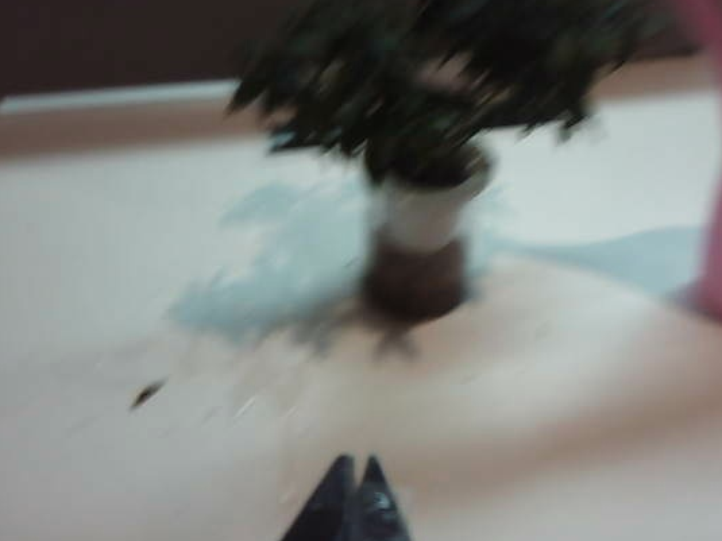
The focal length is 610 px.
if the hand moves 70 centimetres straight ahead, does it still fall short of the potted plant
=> no
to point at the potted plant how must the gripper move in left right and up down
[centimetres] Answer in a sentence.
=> Shift 5.0 centimetres to the right and 2.6 centimetres up.
